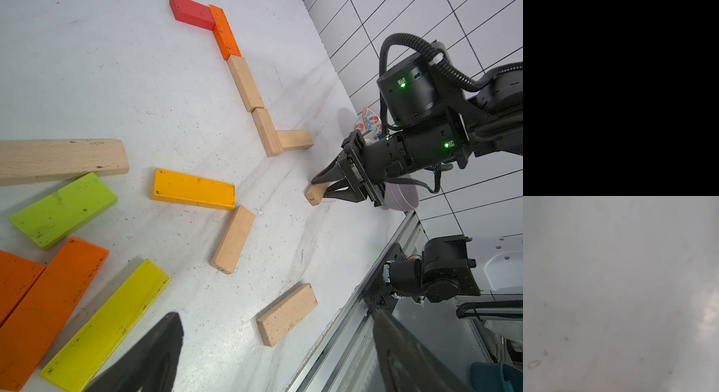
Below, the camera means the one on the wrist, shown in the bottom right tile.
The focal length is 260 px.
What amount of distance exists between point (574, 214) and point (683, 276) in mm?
28

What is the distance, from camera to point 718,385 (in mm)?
73

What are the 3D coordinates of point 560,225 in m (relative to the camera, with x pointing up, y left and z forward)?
(0.014, 0.014, 0.060)

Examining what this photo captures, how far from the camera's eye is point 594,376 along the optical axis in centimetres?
7.2

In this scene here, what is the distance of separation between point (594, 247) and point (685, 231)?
0.065 feet

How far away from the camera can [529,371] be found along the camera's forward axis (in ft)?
0.234

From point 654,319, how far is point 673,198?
0.025 metres

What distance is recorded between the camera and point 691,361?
0.070m

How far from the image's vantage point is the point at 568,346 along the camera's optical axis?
69 millimetres

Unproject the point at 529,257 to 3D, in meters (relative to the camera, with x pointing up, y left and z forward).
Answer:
(0.008, 0.022, 0.062)

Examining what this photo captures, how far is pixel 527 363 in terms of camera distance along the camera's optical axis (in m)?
0.070

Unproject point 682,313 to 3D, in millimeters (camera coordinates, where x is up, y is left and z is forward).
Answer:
(-5, -14, 66)

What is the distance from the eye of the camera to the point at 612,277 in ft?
0.209

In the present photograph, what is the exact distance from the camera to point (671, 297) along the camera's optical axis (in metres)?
0.065

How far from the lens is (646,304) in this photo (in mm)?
66

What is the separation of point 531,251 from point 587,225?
0.047 feet
